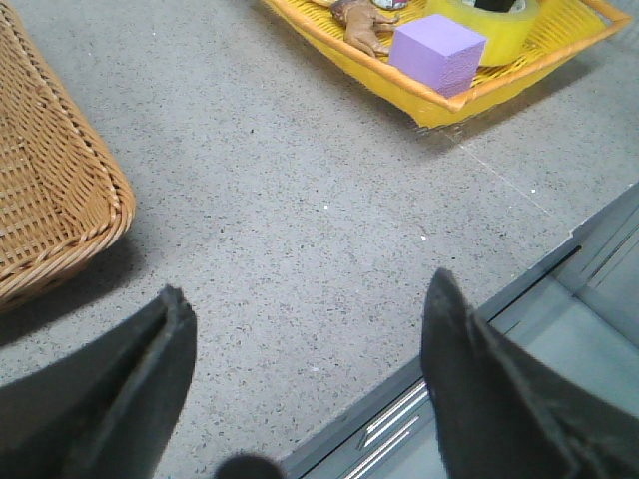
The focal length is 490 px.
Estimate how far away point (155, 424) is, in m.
0.091
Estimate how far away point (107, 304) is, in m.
0.323
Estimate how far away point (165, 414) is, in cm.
9.6
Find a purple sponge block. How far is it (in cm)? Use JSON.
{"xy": [438, 52], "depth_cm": 41.3}
